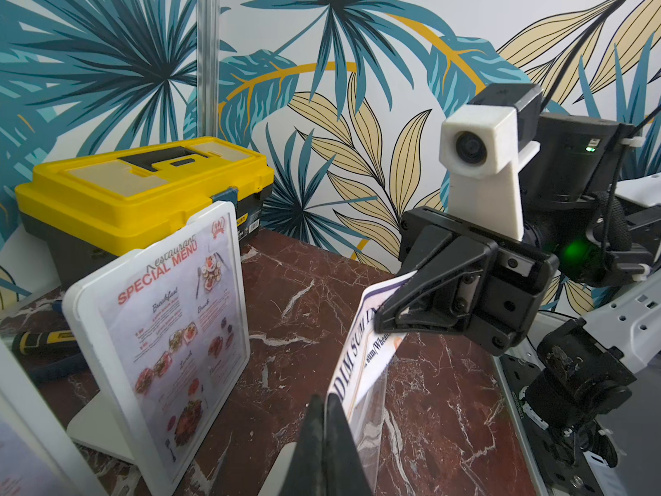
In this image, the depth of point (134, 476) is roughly 0.262 metres.
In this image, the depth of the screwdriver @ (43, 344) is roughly 0.313 metres.
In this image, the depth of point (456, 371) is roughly 0.477 metres.
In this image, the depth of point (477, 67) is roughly 0.524 metres.
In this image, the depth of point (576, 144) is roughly 0.195 metres.
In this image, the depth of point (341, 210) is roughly 0.709 metres.
